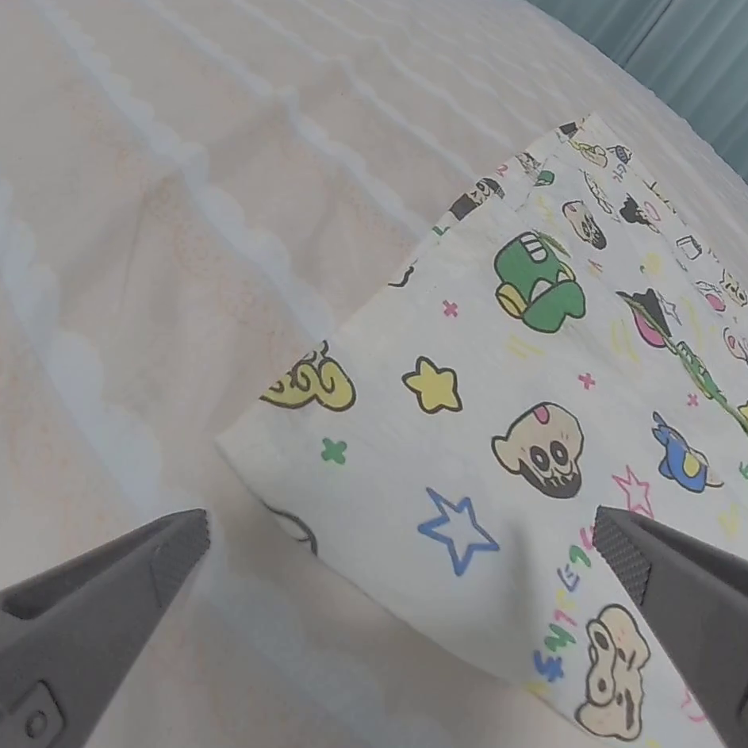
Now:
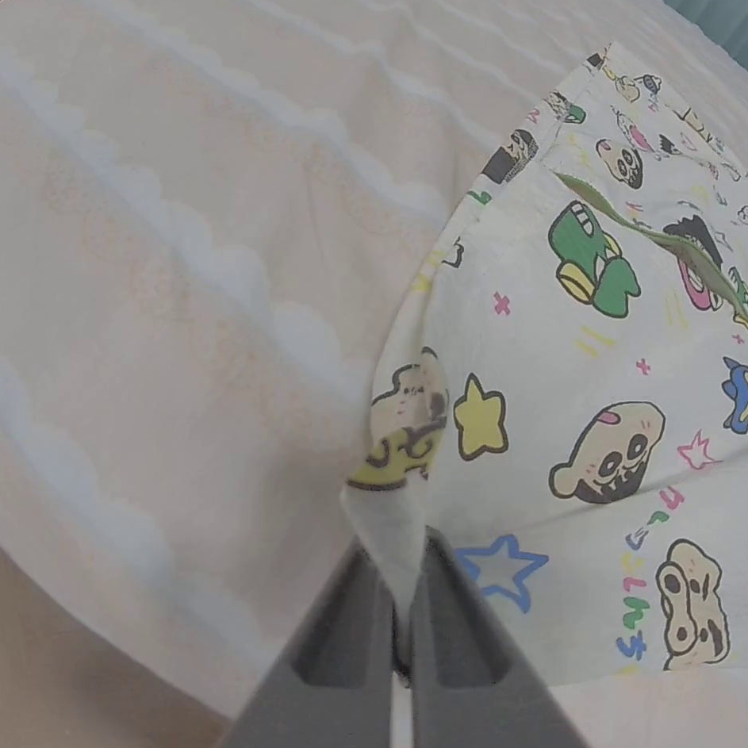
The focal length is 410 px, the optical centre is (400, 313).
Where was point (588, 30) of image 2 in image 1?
[557, 107]
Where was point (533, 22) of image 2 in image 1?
[493, 91]
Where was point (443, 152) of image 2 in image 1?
[316, 202]
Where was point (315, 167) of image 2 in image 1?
[162, 202]
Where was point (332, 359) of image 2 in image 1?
[91, 401]
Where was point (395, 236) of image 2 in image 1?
[215, 283]
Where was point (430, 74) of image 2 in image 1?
[342, 124]
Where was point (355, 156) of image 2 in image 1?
[211, 195]
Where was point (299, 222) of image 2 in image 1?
[118, 254]
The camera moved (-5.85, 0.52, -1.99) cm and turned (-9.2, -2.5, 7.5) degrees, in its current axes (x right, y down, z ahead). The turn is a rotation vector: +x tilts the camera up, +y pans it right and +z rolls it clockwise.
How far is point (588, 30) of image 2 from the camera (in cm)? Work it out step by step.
Same point in image 1: (557, 107)
Lens distortion: too large to triangulate
Depth: about 39.1 cm
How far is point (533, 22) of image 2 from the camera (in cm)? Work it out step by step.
Same point in image 1: (493, 91)
Lens distortion: too large to triangulate
Depth: about 34.0 cm
